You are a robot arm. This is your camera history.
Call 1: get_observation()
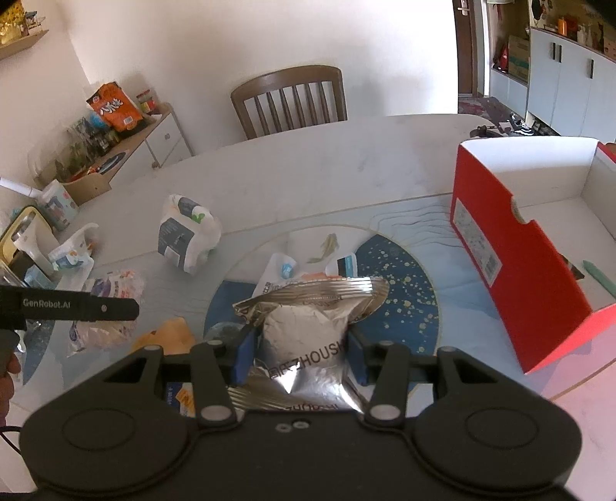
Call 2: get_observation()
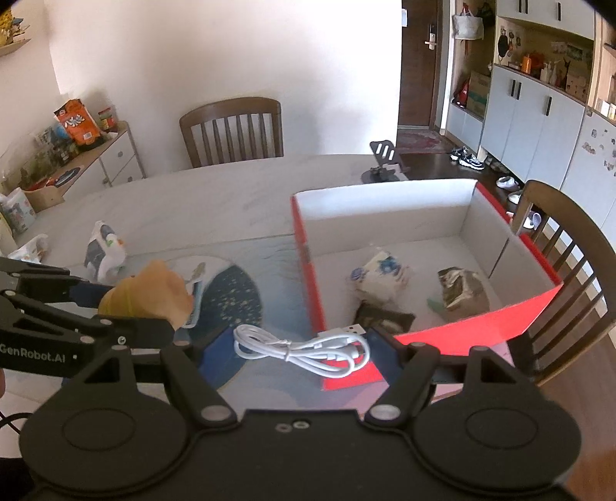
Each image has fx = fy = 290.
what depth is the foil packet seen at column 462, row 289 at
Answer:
It's roughly 29.3 centimetres from the lens.
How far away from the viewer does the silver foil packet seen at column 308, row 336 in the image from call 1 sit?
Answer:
About 13.1 centimetres from the camera.
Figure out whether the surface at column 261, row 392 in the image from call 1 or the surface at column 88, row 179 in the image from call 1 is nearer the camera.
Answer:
It's the surface at column 261, row 392 in the image from call 1.
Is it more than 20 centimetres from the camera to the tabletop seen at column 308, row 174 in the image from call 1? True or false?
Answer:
True.
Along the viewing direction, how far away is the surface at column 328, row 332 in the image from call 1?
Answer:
I'd estimate 13.2 centimetres.
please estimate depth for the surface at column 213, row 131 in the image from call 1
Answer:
About 115.9 centimetres from the camera.
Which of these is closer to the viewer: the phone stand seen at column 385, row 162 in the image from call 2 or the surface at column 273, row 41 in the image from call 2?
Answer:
The phone stand seen at column 385, row 162 in the image from call 2 is closer to the camera.
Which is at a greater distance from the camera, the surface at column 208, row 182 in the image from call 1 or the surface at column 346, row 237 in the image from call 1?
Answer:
I think the surface at column 208, row 182 in the image from call 1.
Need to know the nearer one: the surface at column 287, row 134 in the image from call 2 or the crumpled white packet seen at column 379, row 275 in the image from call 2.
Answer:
The crumpled white packet seen at column 379, row 275 in the image from call 2 is closer to the camera.
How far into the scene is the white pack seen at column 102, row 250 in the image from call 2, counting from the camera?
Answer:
It's 38.7 centimetres away.
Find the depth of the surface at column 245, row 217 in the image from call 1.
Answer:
Approximately 40.7 centimetres.
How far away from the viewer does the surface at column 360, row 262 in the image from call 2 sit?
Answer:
It's 40.3 centimetres away.
